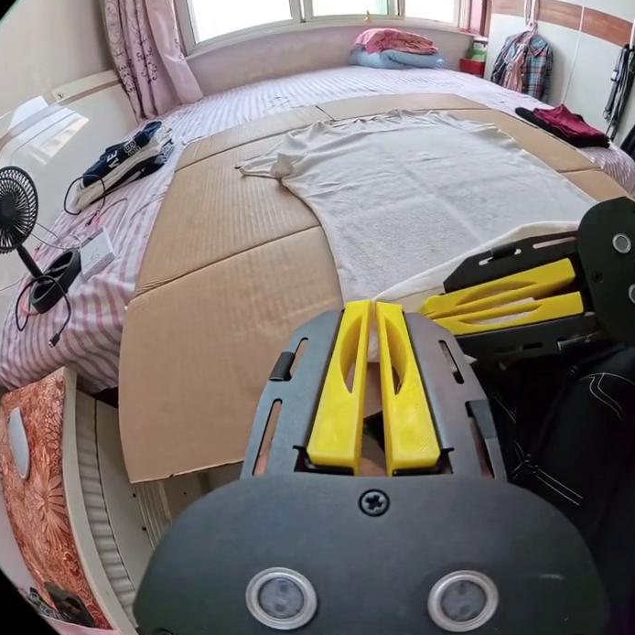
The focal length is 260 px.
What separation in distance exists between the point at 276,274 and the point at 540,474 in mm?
453

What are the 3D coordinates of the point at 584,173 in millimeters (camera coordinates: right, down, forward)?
(787, -441, 418)

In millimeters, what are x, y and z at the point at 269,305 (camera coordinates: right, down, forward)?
(-65, -16, 348)

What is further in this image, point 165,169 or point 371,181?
point 165,169

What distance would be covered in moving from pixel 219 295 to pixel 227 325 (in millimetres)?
60

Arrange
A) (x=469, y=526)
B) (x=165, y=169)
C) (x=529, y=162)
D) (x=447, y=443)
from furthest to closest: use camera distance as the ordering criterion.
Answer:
(x=165, y=169) > (x=529, y=162) > (x=447, y=443) > (x=469, y=526)

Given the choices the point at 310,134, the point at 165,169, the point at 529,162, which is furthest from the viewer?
the point at 165,169

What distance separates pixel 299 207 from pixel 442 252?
270 millimetres

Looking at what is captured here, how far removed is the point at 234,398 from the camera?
289 mm

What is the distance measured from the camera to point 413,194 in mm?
420

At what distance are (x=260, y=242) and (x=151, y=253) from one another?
0.273m

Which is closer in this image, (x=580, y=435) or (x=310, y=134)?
(x=580, y=435)

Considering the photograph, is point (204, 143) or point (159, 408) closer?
point (159, 408)

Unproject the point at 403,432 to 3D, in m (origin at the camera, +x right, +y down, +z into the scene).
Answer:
(0.023, 0.033, 0.066)

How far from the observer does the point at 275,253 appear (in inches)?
15.62

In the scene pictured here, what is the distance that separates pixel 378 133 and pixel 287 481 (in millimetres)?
811

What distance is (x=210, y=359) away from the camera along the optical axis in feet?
1.059

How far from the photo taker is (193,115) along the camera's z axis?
4.591 ft

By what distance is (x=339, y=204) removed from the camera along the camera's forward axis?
434 millimetres

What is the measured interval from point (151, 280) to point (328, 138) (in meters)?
0.577

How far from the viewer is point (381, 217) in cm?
39.7

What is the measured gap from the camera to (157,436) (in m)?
0.280

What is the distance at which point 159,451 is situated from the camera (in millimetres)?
270
